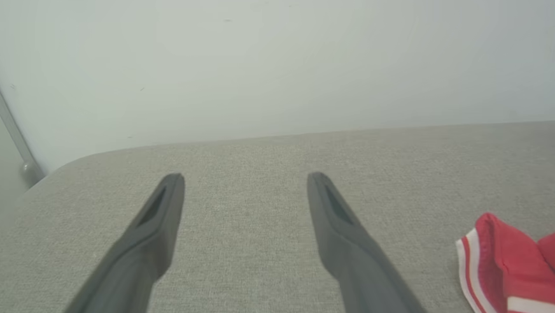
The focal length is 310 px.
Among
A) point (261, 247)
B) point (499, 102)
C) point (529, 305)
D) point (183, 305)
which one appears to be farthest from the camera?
point (499, 102)

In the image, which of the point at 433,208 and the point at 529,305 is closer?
the point at 529,305

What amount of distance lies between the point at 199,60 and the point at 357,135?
1.222 feet

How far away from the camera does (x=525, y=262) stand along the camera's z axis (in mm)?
199

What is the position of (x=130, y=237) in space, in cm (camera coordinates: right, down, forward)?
(-3.7, 2.1, 7.6)

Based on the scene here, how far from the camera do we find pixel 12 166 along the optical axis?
0.720 meters

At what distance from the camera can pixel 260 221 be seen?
307 millimetres

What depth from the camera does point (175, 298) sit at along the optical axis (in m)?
0.237

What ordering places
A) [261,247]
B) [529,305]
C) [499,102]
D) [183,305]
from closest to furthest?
[529,305], [183,305], [261,247], [499,102]

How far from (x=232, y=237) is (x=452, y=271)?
7.20 inches

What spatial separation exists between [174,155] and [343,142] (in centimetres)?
25.4

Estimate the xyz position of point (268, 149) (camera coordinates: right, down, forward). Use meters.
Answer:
(-0.013, -0.010, 0.454)

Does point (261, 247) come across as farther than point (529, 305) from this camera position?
Yes

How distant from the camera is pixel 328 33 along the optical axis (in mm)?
615

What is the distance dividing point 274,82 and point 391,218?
1.444 feet

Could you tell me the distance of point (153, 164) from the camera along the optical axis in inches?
17.59

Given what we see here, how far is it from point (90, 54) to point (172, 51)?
0.610 feet

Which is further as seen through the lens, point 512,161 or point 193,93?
point 193,93

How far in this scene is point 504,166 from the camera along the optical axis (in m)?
0.362

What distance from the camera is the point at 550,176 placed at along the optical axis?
33.7 cm

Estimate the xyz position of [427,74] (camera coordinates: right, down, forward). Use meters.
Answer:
(0.304, -0.166, 0.648)

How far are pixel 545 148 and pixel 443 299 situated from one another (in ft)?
0.955

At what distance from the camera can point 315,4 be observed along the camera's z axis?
0.592m
